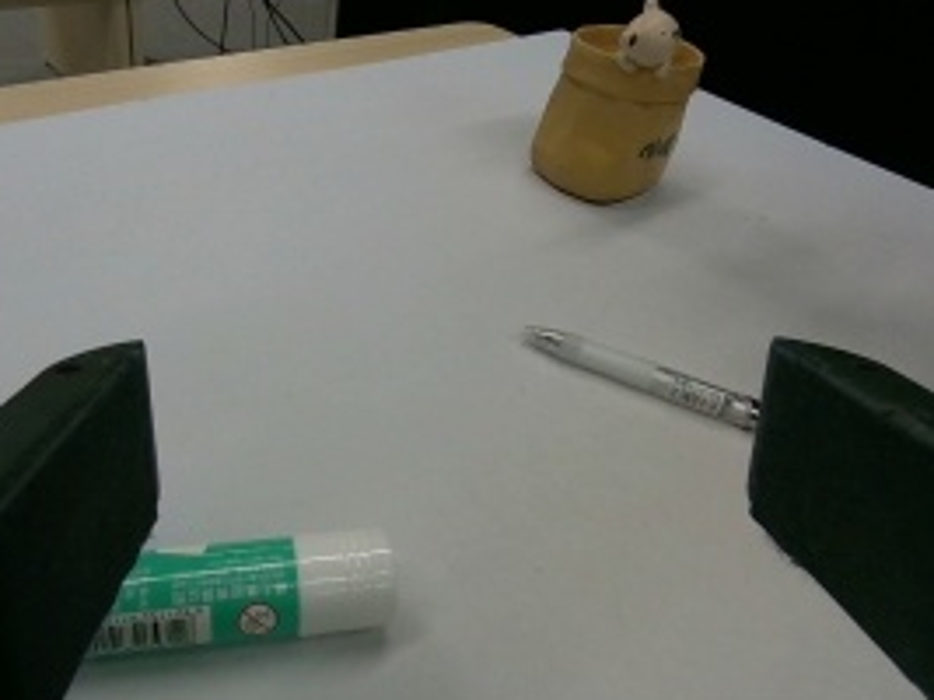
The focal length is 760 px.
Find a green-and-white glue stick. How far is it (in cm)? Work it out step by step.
Pixel: (250, 593)
Edges: (234, 543), (244, 641)
Apparent size = sqrt((244 - 234)**2 + (641 - 543)**2) = 99 px
Physical size ~ 2.4 cm
Distance = focal length * physical size / apparent size = 760 * 2.4 / 99 = 18.4 cm
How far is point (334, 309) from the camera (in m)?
0.32
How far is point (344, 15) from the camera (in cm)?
159.5
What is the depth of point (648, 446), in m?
0.28
